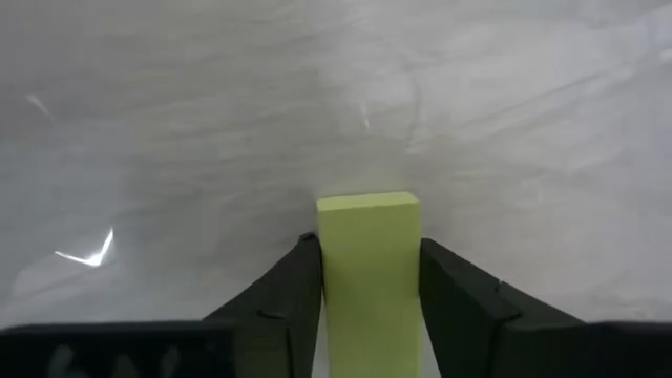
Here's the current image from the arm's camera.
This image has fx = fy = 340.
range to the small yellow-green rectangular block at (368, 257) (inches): 3.7
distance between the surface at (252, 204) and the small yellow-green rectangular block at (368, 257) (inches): 1.5
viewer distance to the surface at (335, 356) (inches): 3.9
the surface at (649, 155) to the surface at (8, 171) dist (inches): 7.8
